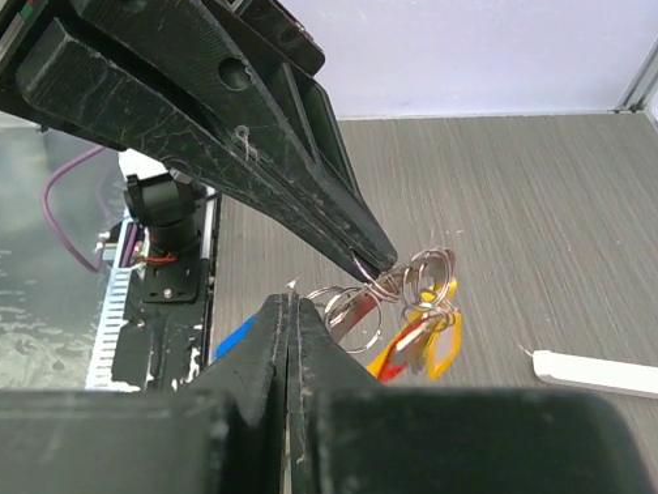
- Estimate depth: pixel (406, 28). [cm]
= 80.3
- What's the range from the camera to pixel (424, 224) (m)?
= 0.727
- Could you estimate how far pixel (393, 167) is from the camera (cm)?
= 79.5
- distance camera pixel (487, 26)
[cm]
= 81.1
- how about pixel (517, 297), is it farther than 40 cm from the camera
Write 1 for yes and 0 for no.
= 1
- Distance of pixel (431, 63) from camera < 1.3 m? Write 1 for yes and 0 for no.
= 1
